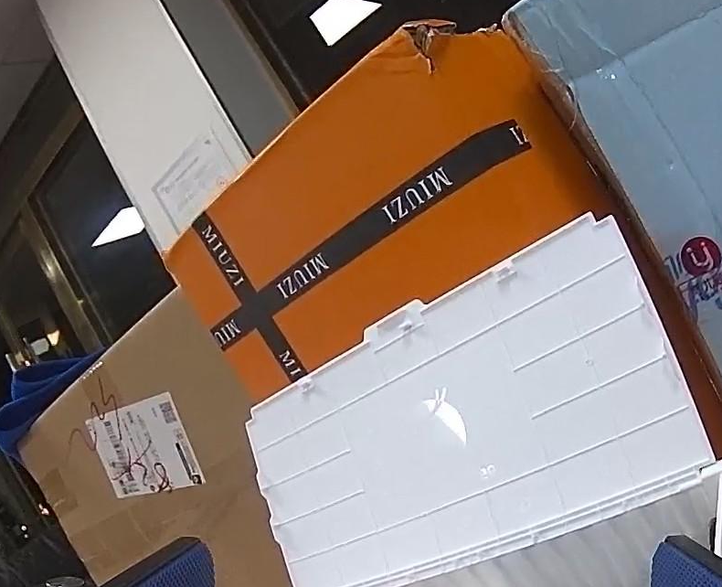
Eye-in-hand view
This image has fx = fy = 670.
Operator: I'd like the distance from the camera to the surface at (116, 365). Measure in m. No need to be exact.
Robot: 0.53m
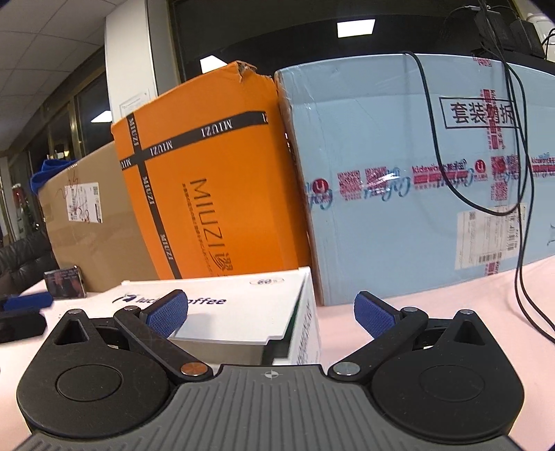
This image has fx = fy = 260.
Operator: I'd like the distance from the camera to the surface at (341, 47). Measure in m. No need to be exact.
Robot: 2.77m
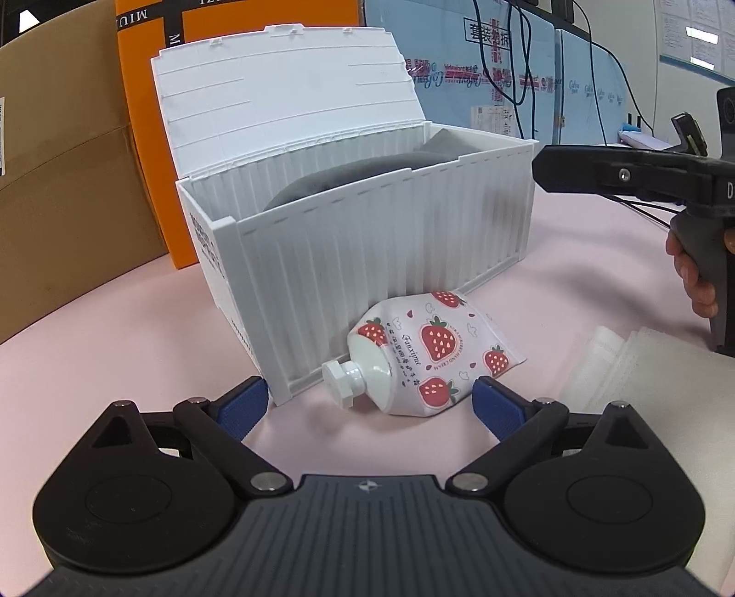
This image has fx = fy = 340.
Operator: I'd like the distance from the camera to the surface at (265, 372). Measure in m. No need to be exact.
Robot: 0.15m
